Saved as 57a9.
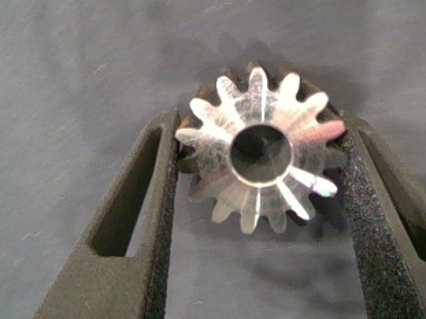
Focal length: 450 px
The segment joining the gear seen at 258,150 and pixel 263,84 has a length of 2.0 cm.
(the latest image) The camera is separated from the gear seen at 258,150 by 12.3 cm.
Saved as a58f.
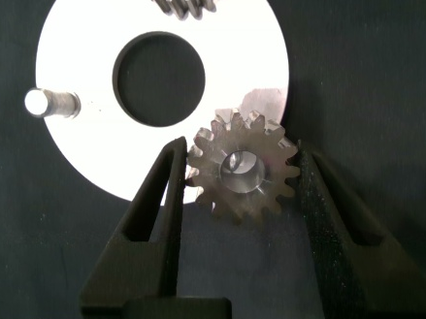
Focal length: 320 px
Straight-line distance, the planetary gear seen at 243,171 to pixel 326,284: 4.7 cm.
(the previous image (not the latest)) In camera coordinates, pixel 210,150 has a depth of 11.5 cm.
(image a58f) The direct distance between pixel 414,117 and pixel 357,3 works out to 6.8 cm.
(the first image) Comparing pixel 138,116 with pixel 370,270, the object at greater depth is pixel 138,116.
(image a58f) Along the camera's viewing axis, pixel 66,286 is 19.5 cm out.
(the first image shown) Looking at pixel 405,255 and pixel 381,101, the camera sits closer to pixel 405,255.
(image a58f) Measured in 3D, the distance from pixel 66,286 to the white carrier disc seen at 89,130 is 10.0 cm.
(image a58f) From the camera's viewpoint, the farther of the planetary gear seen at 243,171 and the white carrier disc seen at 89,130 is the white carrier disc.
